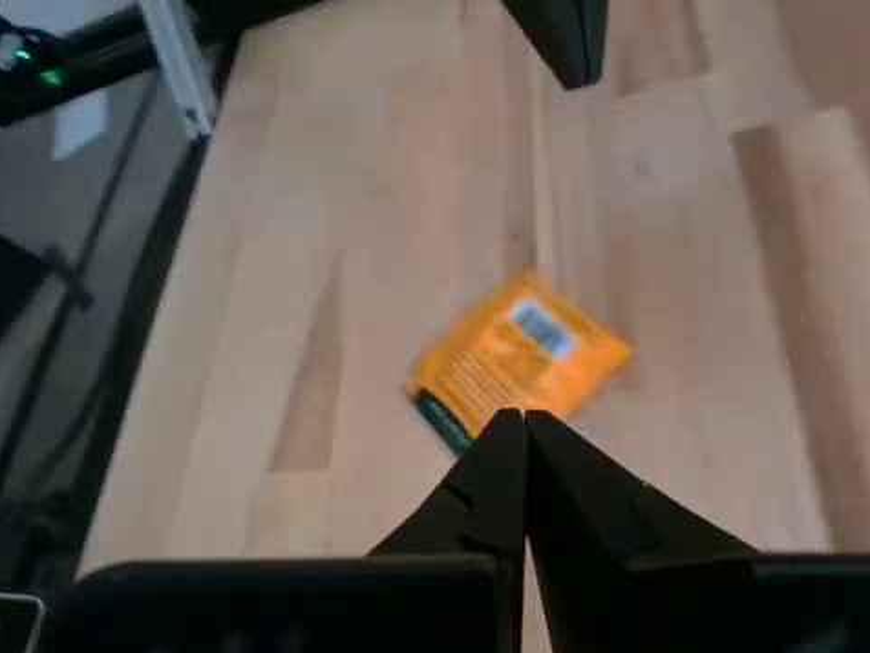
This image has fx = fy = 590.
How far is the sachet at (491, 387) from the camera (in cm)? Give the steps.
Physical span ≈ 7.5 cm
Opposite edges: (440, 435), (578, 308)
Apparent span = √((578 - 440)² + (435 - 308)²) = 188 px
Distance = focal length × physical span / apparent span = 590 × 7.5 / 188 = 23.5 cm
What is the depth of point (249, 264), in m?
0.32
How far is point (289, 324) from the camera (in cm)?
29.3
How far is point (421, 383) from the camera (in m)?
0.25
